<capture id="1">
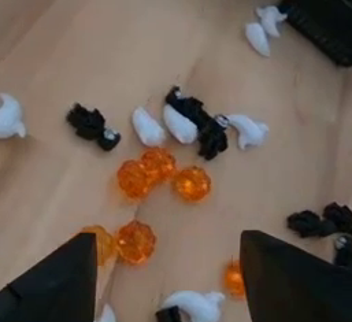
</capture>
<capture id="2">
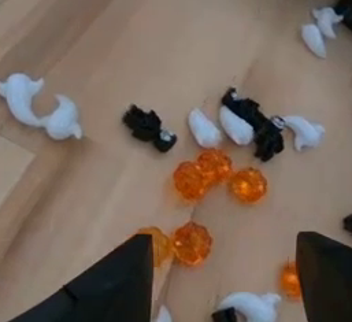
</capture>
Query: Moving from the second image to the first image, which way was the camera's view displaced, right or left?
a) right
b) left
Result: a)
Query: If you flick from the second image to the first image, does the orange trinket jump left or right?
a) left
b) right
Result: a)
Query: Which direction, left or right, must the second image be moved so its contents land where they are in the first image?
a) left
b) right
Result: a)
